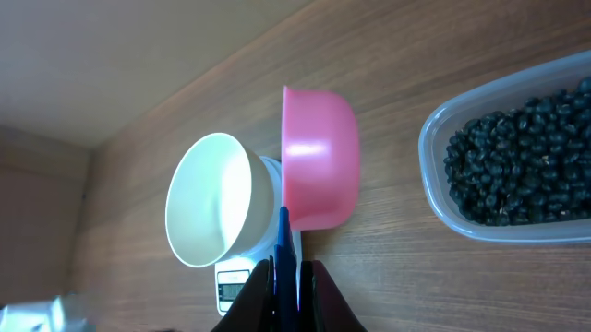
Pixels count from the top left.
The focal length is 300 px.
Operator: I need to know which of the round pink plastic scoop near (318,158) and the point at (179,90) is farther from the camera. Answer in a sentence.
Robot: My answer is the point at (179,90).
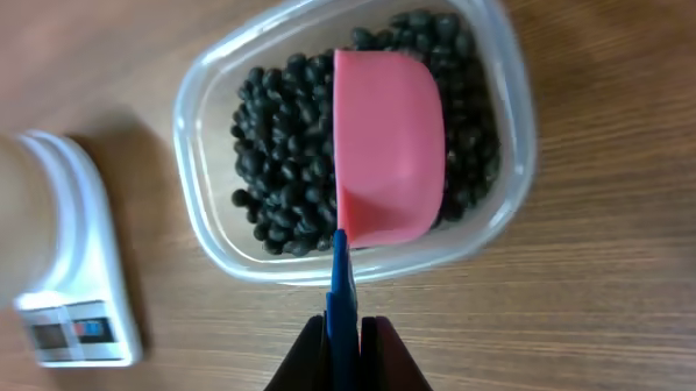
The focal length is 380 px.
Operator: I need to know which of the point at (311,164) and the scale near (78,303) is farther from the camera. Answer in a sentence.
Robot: My answer is the scale near (78,303).
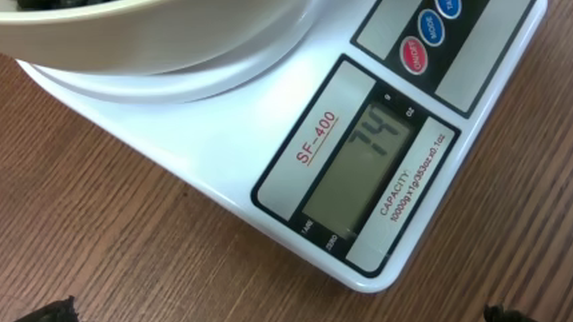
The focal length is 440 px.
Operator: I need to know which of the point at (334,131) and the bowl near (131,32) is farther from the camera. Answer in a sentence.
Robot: My answer is the point at (334,131).
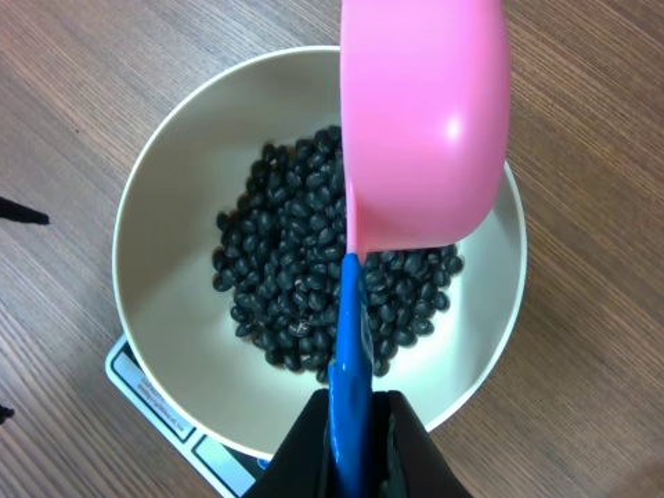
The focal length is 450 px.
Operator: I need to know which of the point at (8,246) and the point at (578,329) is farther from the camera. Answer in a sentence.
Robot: My answer is the point at (8,246).
